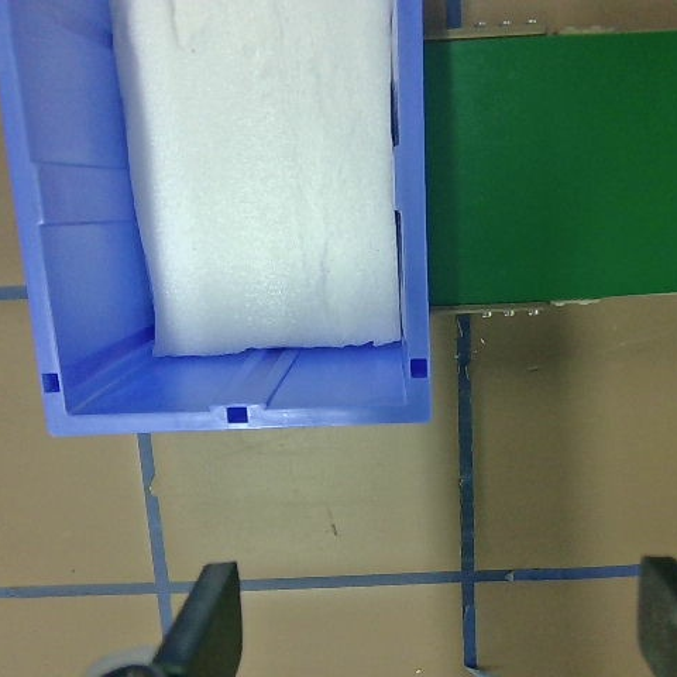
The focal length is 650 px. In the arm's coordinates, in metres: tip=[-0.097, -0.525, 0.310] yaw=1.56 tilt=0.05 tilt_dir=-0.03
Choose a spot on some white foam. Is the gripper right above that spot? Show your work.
White foam: at (258, 116)
Spot straight below the gripper: (410, 395)
Offset right in the picture: about -0.090 m
Offset up in the picture: about 0.156 m
Picture right, in the arm's axes = (cos(yaw), sin(yaw)) = (cos(1.56), sin(1.56)) = (0.011, 1.000)
Picture up, in the arm's axes = (-sin(yaw), cos(yaw)) = (-1.000, 0.011)
Move = offset right * picture right + offset up * picture up = -0.090 * (0.011, 1.000) + 0.156 * (-1.000, 0.011) = (-0.157, -0.088) m
Goal = tip + move = (-0.097, -0.525) + (-0.157, -0.088) = (-0.254, -0.613) m
Distance to move = sqrt((-0.157)^2 + (-0.088)^2) = 0.180 m
Lined up (within 0.02 m)? 0.180 >= 0.02, so no
